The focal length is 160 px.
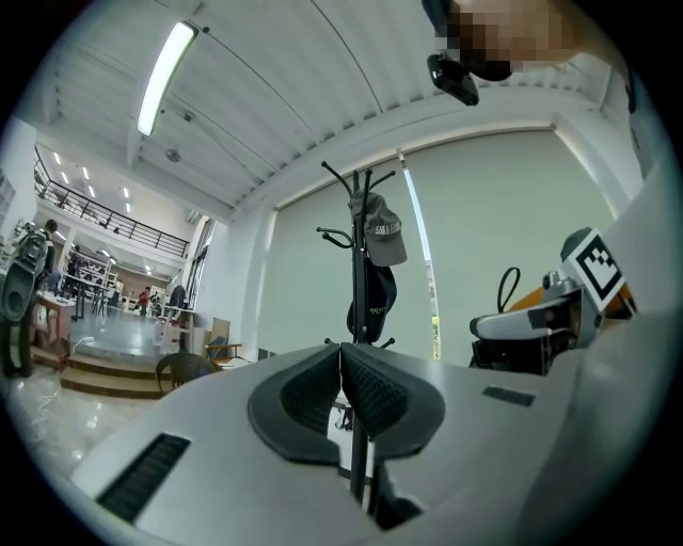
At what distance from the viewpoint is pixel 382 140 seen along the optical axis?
1252 mm

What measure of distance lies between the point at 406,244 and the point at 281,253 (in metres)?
1.35

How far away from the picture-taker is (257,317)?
1.66m

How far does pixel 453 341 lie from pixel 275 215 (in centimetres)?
238.2

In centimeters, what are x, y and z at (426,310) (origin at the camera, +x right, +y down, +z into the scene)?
(52.7, 25.5, 89.8)

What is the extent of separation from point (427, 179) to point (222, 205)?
10.036 ft

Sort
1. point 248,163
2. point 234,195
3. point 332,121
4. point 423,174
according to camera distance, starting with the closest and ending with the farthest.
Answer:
1. point 423,174
2. point 332,121
3. point 248,163
4. point 234,195

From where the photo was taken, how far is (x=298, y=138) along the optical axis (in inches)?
57.92

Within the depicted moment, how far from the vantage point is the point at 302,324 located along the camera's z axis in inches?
52.97

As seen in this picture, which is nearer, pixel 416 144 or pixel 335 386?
pixel 335 386

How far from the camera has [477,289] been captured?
772 mm

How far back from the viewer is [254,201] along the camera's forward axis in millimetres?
2132

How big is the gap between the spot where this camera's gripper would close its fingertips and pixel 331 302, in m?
1.17

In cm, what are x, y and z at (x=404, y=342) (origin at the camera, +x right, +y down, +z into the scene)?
(40.1, 45.6, 90.2)

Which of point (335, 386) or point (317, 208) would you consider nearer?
point (335, 386)

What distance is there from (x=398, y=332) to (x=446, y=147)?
5.313 ft

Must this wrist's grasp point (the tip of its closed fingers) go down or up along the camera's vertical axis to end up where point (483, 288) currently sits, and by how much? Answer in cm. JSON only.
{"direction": "down", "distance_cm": 6.0}

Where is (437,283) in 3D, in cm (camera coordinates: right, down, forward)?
(60.4, 8.7, 91.1)

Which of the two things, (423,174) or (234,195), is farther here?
(234,195)

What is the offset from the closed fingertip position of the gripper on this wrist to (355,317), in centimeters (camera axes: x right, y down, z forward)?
(4.0, 9.2, 36.1)

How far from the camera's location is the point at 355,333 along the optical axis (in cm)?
45.5

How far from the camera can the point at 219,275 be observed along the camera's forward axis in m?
2.17

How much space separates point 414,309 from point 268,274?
157.9cm

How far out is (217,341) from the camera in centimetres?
154.8

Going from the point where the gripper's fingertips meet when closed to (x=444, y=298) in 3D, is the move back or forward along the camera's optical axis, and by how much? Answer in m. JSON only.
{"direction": "forward", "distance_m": 0.753}

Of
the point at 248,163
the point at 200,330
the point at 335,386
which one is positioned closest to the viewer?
the point at 335,386

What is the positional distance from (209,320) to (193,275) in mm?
1939
